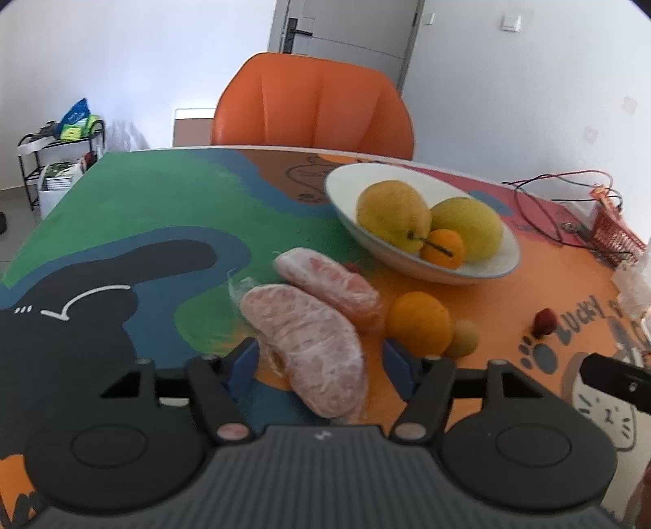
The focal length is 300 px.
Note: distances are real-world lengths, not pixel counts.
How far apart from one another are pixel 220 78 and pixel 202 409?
186.0cm

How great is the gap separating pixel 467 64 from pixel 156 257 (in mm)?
1572

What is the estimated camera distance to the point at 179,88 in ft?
4.54

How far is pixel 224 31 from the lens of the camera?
123.2 cm

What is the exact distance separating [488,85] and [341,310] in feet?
4.56

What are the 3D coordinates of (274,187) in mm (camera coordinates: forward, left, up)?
(334, 53, 95)

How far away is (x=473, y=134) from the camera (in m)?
1.15

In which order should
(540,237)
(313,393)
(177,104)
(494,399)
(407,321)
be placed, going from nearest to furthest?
(494,399)
(313,393)
(407,321)
(540,237)
(177,104)

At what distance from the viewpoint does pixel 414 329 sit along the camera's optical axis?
0.538 ft

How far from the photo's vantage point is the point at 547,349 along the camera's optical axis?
20.9cm

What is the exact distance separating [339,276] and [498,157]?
1.21 metres

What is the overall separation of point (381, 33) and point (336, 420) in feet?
6.68

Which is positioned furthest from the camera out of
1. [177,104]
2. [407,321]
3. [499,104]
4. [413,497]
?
[177,104]

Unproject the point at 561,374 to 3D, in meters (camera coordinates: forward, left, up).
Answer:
(0.188, -0.207, -0.089)

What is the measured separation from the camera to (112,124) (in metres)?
1.30

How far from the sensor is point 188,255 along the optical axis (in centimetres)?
22.2

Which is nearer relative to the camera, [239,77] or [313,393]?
[313,393]

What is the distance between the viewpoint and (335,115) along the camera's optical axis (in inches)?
26.56

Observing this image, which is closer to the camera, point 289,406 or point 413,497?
point 413,497

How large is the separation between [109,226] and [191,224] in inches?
3.27

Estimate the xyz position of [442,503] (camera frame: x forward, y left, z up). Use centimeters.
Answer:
(3.7, -2.1, -4.0)

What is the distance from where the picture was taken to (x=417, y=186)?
0.35 m

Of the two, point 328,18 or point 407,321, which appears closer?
point 407,321
